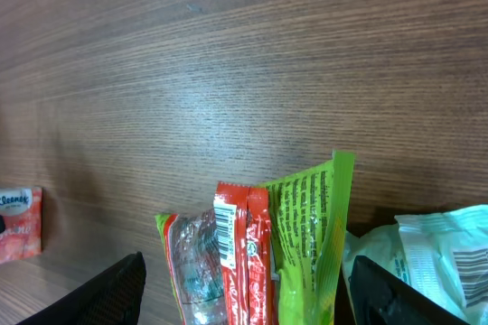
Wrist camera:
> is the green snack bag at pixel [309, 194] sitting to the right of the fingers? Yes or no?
yes
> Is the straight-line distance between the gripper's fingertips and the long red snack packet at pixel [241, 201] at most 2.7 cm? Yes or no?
no
